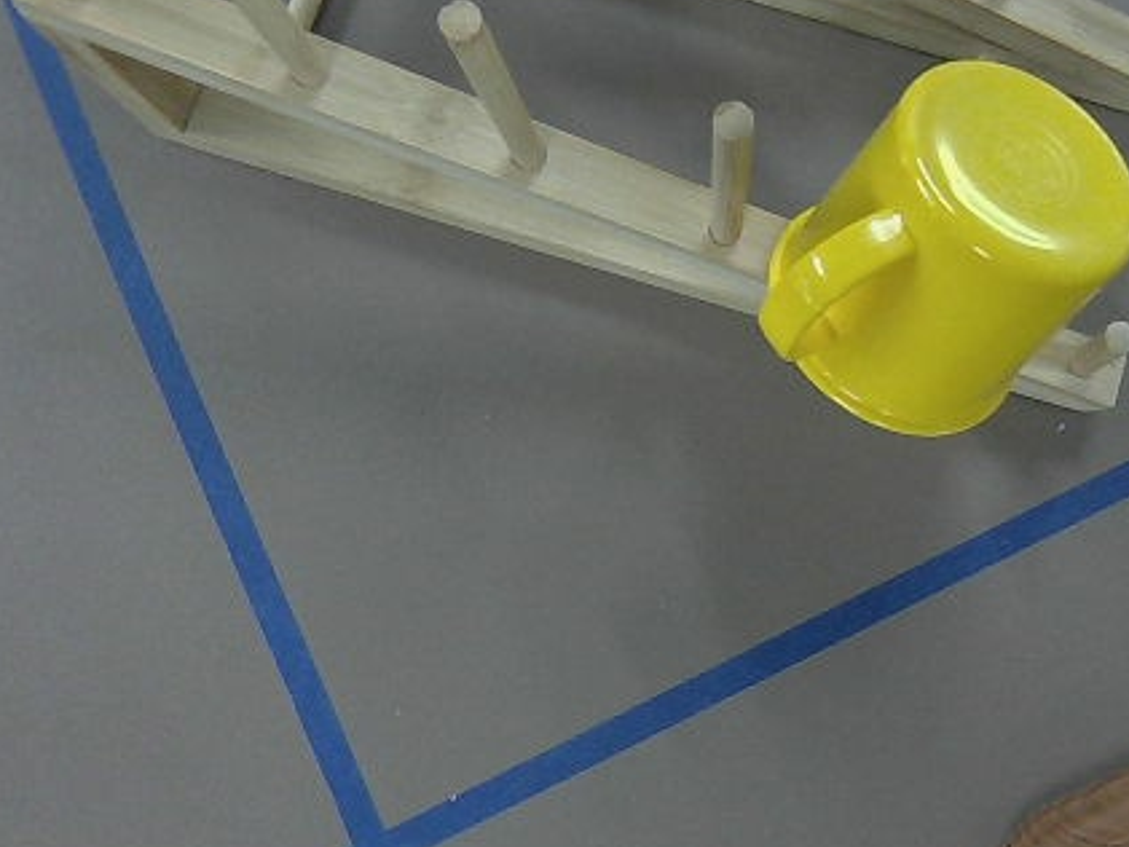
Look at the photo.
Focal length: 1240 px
Measured end to end, the yellow cup located at (977, 221) is approximately 4 inches.
The yellow cup located at (977, 221) lies at roughly 11 inches from the camera.
